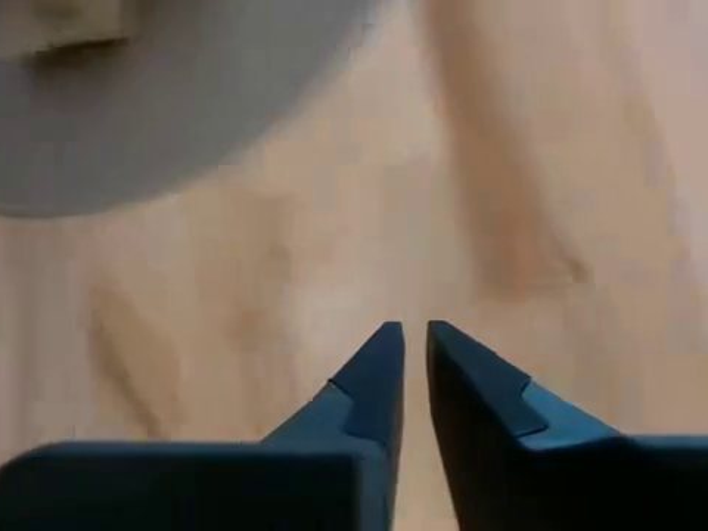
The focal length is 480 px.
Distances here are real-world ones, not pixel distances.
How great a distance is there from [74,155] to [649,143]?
0.278 metres

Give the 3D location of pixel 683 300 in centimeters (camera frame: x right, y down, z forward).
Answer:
(13.6, 1.4, 18.8)

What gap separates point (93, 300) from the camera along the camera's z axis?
0.237 m

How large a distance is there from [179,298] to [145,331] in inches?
0.86

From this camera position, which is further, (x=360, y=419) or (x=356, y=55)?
(x=356, y=55)

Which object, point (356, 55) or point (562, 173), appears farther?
point (356, 55)

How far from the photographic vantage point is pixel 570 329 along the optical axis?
0.636 ft

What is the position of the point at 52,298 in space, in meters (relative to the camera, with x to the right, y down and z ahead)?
(-0.147, 0.016, 0.241)

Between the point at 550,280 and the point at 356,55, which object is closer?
the point at 550,280

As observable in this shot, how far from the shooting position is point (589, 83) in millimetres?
212

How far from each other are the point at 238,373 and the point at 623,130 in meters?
0.204

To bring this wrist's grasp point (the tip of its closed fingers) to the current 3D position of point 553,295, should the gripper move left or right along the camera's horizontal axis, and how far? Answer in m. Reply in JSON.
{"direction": "right", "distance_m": 0.068}

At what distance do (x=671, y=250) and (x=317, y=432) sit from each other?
19.4cm

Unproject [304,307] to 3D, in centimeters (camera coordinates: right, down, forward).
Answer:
(-2.2, 1.9, 21.9)

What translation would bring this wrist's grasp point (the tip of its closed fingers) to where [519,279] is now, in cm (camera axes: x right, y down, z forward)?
(5.4, -1.3, 9.5)

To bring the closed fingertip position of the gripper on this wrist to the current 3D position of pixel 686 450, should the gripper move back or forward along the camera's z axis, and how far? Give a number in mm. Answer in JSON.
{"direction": "back", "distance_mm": 75}

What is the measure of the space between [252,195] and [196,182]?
3.0 centimetres

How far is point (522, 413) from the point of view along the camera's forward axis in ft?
0.207

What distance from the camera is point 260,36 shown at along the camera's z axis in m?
0.249

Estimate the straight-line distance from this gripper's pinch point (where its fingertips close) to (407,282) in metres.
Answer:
0.105

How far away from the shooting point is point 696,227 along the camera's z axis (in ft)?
0.633

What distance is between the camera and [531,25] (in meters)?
0.220

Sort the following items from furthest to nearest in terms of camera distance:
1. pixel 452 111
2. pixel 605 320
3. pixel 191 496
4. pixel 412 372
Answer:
pixel 452 111 → pixel 605 320 → pixel 412 372 → pixel 191 496

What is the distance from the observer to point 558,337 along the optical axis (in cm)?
19.4

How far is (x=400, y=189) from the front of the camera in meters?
0.220

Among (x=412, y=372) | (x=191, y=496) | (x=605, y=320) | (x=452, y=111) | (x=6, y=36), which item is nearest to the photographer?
(x=191, y=496)

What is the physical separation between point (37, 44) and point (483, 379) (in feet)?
1.010
